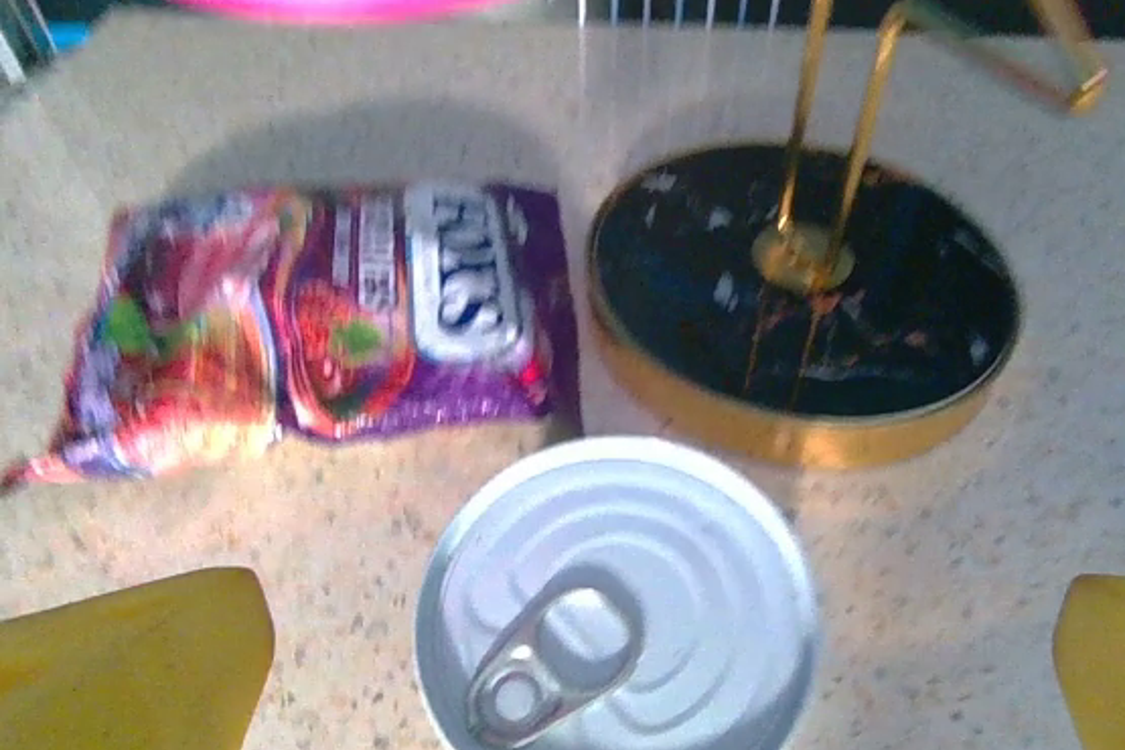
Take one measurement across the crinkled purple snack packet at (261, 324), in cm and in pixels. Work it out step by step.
Actual span ≈ 15.1 cm
Edge pixels: (73, 346), (566, 289)
Apparent span = √((566 - 73)² + (346 - 289)²) = 496 px
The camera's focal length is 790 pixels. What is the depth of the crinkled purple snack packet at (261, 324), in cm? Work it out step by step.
Depth = focal length · actual span / apparent span = 790 · 15.1 / 496 = 24.1 cm
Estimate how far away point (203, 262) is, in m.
0.24
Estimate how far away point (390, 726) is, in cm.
18.6
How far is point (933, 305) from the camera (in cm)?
27.1
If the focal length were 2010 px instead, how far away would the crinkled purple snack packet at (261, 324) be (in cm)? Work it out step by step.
Depth = focal length · actual span / apparent span = 2010 · 15.1 / 496 = 61.2 cm
